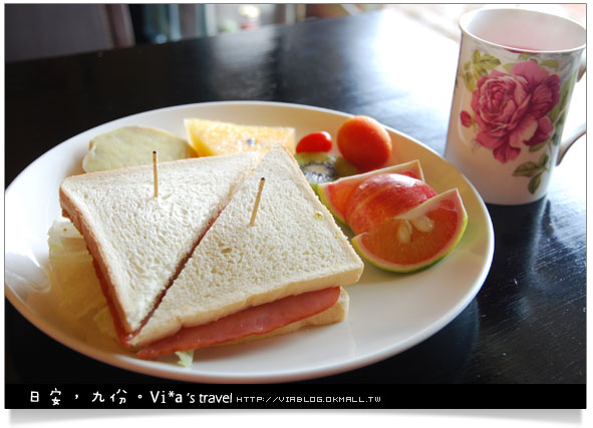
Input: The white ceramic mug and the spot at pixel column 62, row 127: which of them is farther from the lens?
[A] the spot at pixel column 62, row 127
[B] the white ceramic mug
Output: A
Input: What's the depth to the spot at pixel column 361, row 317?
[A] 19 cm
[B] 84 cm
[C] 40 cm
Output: C
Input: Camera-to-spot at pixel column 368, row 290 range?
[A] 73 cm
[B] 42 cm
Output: B
